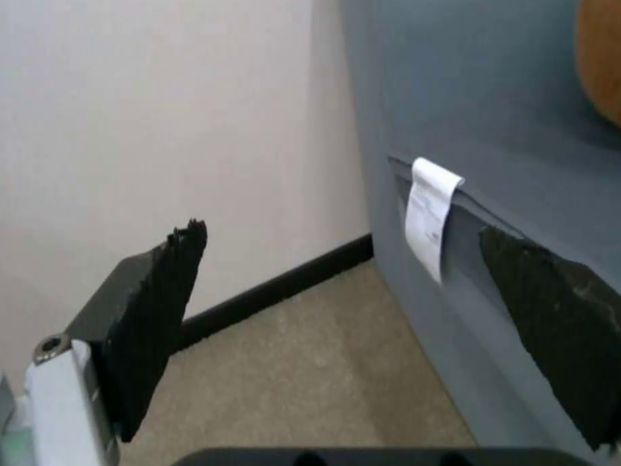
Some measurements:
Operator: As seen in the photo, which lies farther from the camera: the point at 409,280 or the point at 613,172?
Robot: point at 409,280
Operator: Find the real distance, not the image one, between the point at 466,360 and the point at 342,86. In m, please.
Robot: 0.442
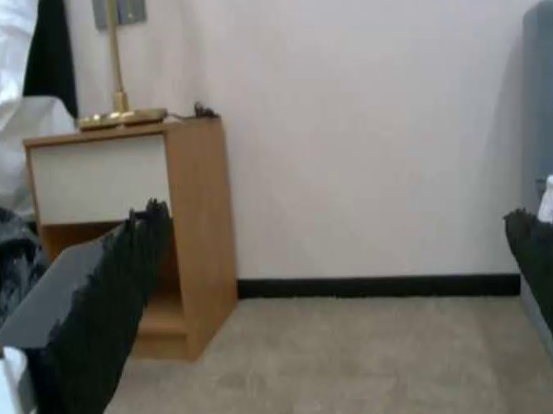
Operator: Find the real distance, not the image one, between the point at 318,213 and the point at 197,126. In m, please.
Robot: 0.402
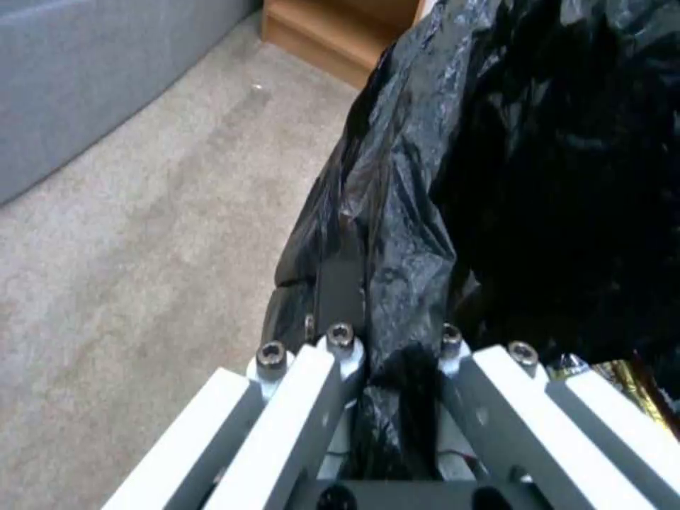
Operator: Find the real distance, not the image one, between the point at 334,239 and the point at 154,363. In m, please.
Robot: 0.378
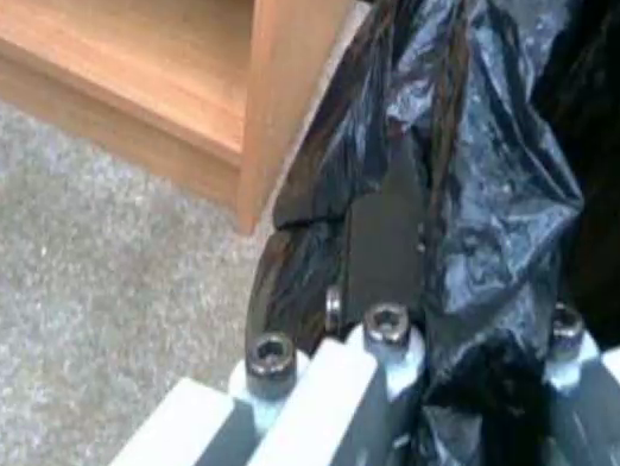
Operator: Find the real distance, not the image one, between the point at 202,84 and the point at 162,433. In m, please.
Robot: 0.417
